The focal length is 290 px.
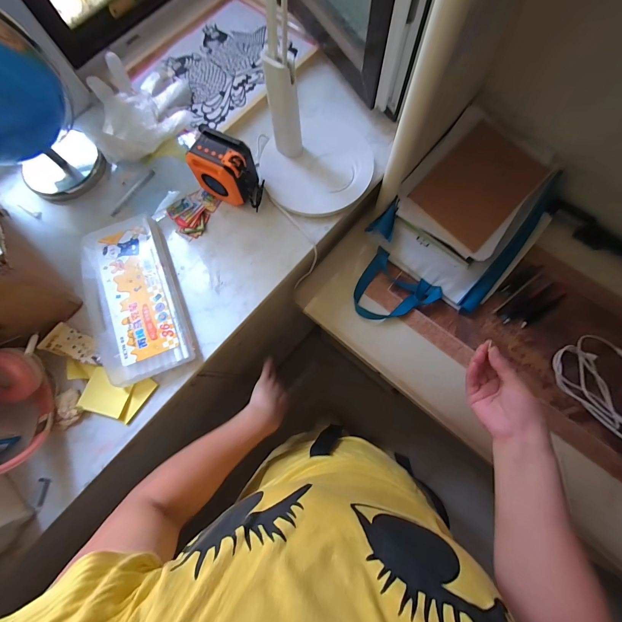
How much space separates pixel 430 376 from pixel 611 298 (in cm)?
50.0

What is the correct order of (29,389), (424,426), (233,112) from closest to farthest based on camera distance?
(29,389) < (233,112) < (424,426)

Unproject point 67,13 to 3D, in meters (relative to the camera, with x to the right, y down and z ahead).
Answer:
(-0.484, -0.592, 0.571)

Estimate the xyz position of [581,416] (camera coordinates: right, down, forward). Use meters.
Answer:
(0.544, 0.212, 0.577)

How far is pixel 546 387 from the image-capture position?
23.01 inches

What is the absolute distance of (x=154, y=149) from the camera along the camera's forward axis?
1.894 feet

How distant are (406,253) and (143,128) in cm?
59.7

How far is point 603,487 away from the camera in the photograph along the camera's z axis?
54.3 centimetres

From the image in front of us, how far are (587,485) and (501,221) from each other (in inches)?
21.71

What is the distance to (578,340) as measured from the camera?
0.608 meters

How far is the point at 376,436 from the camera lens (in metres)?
1.555

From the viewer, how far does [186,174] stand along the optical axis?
59.2 centimetres

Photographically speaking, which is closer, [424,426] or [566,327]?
[566,327]

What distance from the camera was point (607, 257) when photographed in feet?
2.226

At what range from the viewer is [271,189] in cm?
54.8

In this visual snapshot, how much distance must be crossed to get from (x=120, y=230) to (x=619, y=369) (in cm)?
101.9

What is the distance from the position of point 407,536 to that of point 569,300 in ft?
2.116

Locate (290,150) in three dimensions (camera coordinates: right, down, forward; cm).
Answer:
(-3.9, -30.1, 54.0)

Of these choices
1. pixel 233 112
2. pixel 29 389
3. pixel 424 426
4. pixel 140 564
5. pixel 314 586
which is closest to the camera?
pixel 314 586

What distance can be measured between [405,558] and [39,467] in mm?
544

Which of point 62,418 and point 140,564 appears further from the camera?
point 62,418

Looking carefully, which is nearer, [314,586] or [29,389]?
[314,586]

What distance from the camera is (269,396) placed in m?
0.511
